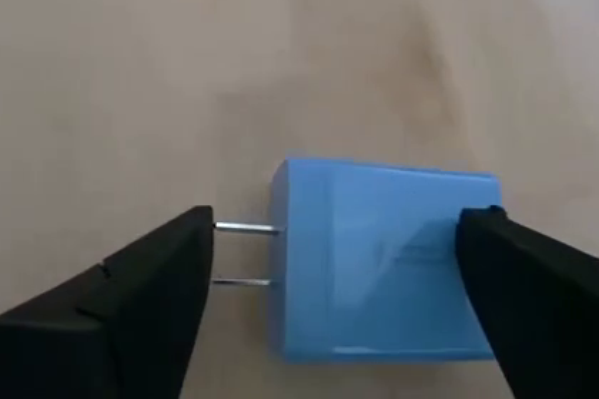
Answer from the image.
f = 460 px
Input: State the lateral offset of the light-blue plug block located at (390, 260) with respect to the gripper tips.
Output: right: 12mm
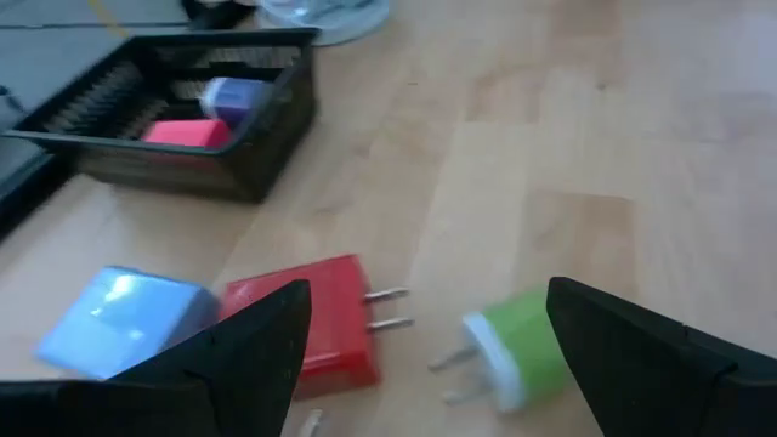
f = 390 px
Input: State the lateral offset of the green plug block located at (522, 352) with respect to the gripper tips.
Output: right: 33mm
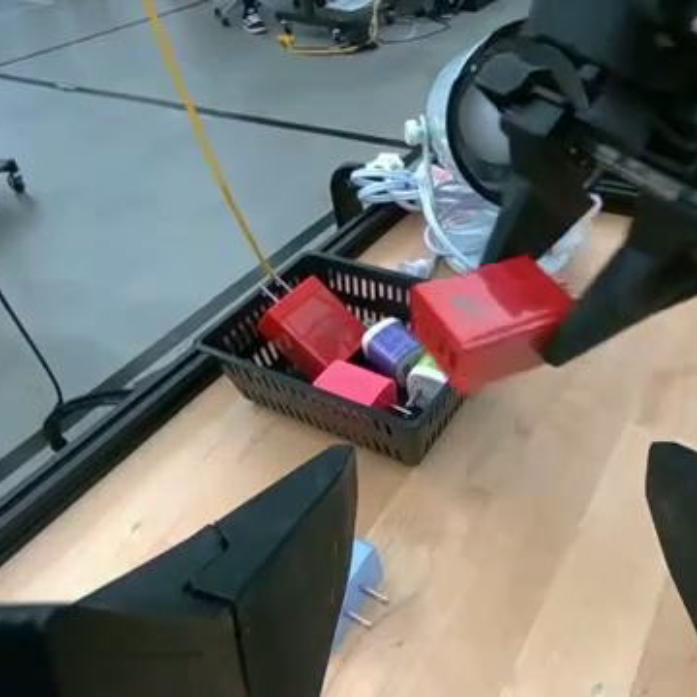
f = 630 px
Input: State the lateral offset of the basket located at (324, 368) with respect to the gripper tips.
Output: left: 82mm
